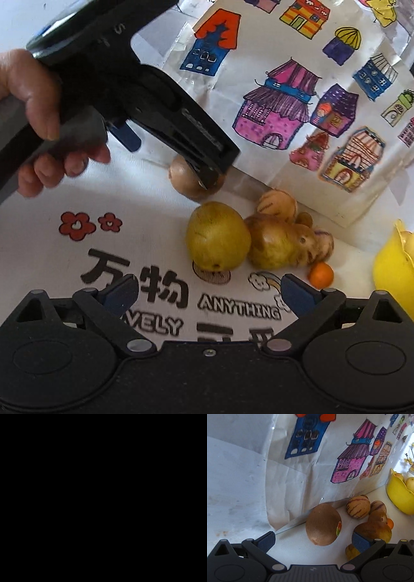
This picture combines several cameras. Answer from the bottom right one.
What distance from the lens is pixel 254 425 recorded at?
6.6cm

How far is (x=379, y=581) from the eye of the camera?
0.041m

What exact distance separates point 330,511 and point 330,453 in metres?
0.081

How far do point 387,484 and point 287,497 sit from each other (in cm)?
45.6

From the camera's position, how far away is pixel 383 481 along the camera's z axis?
428 millimetres

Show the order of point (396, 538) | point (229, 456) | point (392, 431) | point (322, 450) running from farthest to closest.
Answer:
point (396, 538), point (392, 431), point (322, 450), point (229, 456)

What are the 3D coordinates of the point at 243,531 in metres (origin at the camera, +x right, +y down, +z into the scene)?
(-0.081, 0.039, 0.124)

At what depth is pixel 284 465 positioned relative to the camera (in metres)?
0.105

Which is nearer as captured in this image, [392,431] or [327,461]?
[327,461]

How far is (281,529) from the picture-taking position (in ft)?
0.563

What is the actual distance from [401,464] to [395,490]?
0.152 metres

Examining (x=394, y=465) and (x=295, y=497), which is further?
(x=394, y=465)

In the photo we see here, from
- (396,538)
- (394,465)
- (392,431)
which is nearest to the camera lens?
(392,431)

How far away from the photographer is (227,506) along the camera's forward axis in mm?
92

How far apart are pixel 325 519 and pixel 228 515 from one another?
0.120m

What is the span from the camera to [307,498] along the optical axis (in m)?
0.148

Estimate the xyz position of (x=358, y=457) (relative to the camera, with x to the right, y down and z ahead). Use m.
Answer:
(0.077, -0.066, 0.174)

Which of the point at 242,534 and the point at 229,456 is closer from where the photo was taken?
the point at 229,456

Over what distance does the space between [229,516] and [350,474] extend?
0.603 ft

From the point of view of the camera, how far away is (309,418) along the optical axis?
0.085 m

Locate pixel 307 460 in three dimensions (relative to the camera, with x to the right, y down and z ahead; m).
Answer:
(-0.003, -0.038, 0.118)

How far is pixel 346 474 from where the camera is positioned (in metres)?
0.182

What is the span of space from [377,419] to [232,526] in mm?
238
